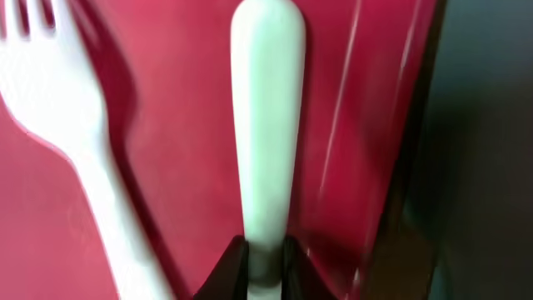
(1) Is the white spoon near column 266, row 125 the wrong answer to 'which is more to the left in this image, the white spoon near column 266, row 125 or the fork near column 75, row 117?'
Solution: yes
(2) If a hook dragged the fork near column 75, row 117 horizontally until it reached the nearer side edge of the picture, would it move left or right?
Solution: left
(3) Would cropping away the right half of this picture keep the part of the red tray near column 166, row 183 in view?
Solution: yes
